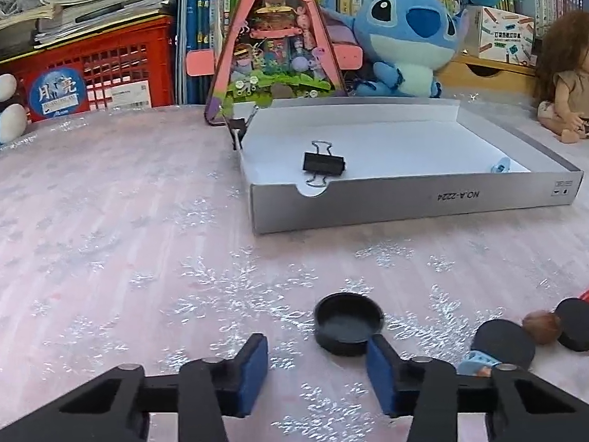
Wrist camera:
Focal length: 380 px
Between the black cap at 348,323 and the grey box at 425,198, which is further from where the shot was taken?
grey box

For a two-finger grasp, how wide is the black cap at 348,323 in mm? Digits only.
33

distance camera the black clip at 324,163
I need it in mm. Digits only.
315

